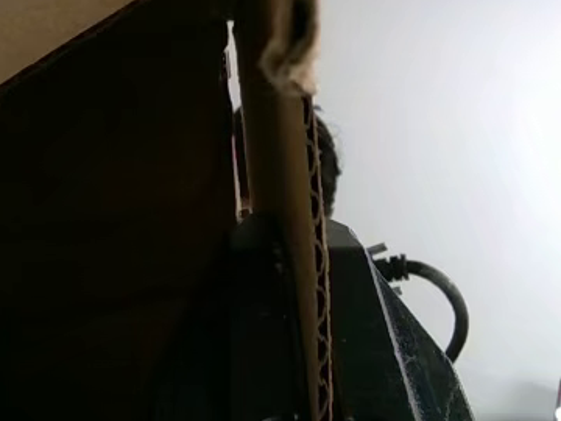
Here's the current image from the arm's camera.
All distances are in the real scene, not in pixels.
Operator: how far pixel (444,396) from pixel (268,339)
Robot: 20 mm.
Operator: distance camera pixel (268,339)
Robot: 68 mm.
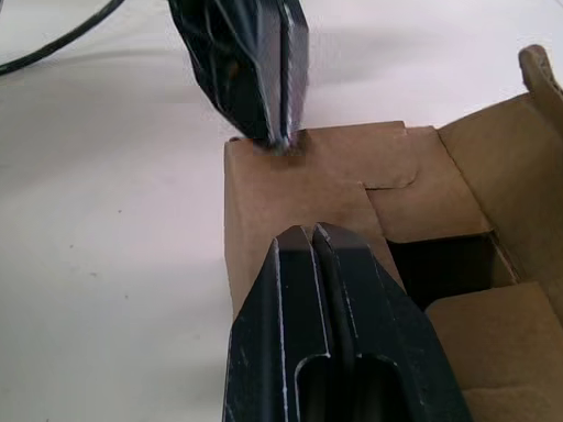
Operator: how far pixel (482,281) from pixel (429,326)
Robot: 61 mm.
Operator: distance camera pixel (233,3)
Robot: 95 mm.
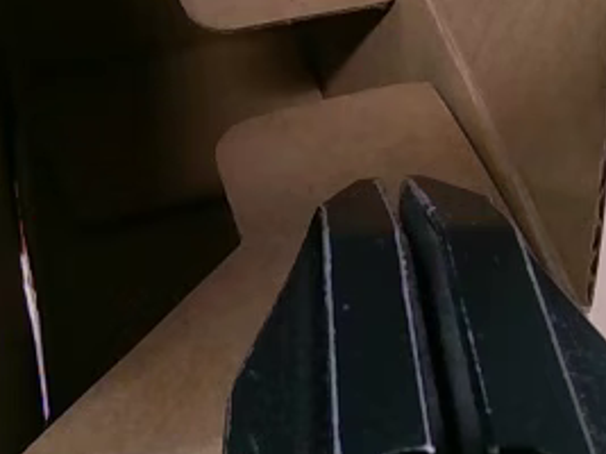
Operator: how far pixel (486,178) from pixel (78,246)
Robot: 69 mm.
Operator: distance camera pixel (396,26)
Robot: 137 mm.
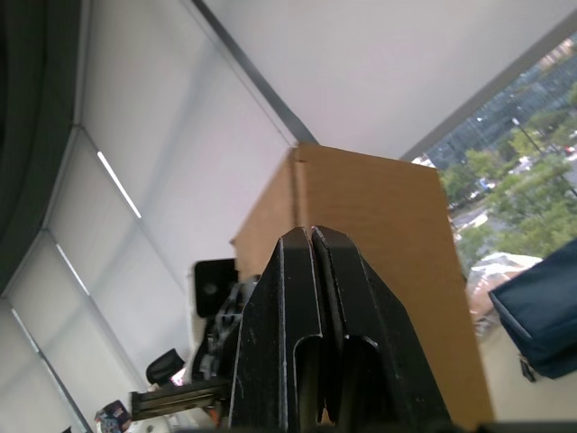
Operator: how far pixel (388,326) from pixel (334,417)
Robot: 20 mm.
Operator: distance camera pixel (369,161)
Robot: 132 mm.
